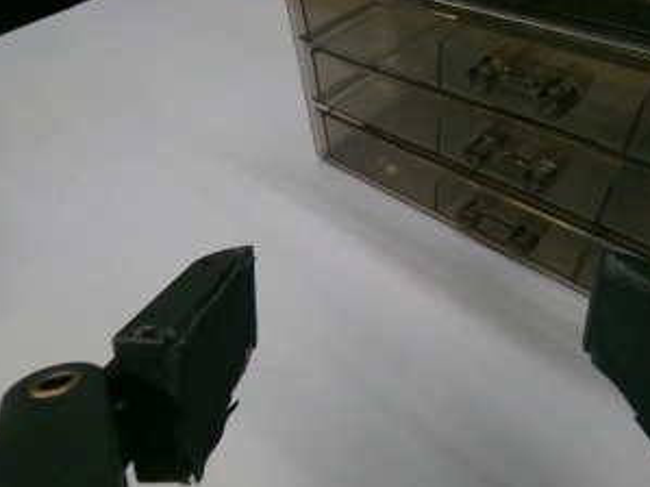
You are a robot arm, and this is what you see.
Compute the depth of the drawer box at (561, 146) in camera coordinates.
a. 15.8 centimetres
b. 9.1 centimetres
a. 15.8 centimetres
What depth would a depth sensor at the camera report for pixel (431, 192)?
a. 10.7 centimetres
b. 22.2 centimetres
b. 22.2 centimetres
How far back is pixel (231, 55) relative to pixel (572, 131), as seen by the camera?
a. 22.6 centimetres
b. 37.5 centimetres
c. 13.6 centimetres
a. 22.6 centimetres
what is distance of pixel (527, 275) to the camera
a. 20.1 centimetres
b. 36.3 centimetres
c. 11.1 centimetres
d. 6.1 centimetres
a. 20.1 centimetres
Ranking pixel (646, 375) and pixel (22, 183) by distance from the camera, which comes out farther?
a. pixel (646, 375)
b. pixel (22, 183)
b. pixel (22, 183)
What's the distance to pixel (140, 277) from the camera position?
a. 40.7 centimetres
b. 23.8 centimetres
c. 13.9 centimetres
b. 23.8 centimetres
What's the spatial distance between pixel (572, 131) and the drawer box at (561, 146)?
0.7 centimetres
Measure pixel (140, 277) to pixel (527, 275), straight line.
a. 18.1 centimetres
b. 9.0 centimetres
a. 18.1 centimetres
